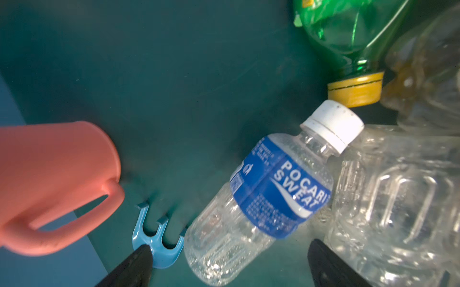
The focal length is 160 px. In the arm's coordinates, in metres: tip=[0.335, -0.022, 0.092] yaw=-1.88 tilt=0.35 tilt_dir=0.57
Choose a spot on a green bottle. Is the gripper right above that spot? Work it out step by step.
Green bottle: pixel (350, 28)
Where the gripper would land: (234, 224)
Error right in the picture ≈ 0.066 m
Error up in the picture ≈ 0.121 m
Picture right, in the arm's axes = (cos(yaw), sin(yaw)) = (cos(-1.88), sin(-1.88)) = (-0.304, -0.953)
Picture up, in the arm's axes = (-sin(yaw), cos(yaw)) = (0.953, -0.304)
Move = error right × picture right + error up × picture up = 0.066 × (-0.304, -0.953) + 0.121 × (0.953, -0.304) = (0.095, -0.100) m
Target = tip + move = (0.335, -0.022) + (0.095, -0.100) = (0.430, -0.122) m
Distance to move = √(0.095² + (-0.100)²) = 0.138 m
Lined up (within 0.02 m)? 0.138 ≥ 0.02, so no
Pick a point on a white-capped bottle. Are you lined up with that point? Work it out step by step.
White-capped bottle: pixel (278, 187)
Where the gripper would land: (234, 224)
Error right in the picture ≈ 0.029 m
Error up in the picture ≈ 0.031 m
Picture right, in the arm's axes = (cos(yaw), sin(yaw)) = (cos(-1.88), sin(-1.88)) = (-0.304, -0.953)
Picture up, in the arm's axes = (-sin(yaw), cos(yaw)) = (0.953, -0.304)
Move = error right × picture right + error up × picture up = 0.029 × (-0.304, -0.953) + 0.031 × (0.953, -0.304) = (0.021, -0.037) m
Target = tip + move = (0.335, -0.022) + (0.021, -0.037) = (0.356, -0.059) m
Distance to move = √(0.021² + (-0.037)²) = 0.043 m
Lined up (within 0.02 m)? 0.043 ≥ 0.02, so no
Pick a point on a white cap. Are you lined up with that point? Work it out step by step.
White cap: pixel (333, 121)
Where the gripper would land: (234, 224)
Error right in the picture ≈ 0.060 m
Error up in the picture ≈ 0.069 m
Picture right, in the arm's axes = (cos(yaw), sin(yaw)) = (cos(-1.88), sin(-1.88)) = (-0.304, -0.953)
Picture up, in the arm's axes = (-sin(yaw), cos(yaw)) = (0.953, -0.304)
Move = error right × picture right + error up × picture up = 0.060 × (-0.304, -0.953) + 0.069 × (0.953, -0.304) = (0.048, -0.078) m
Target = tip + move = (0.335, -0.022) + (0.048, -0.078) = (0.383, -0.100) m
Distance to move = √(0.048² + (-0.078)²) = 0.092 m
Lined up (within 0.02 m)? 0.092 ≥ 0.02, so no
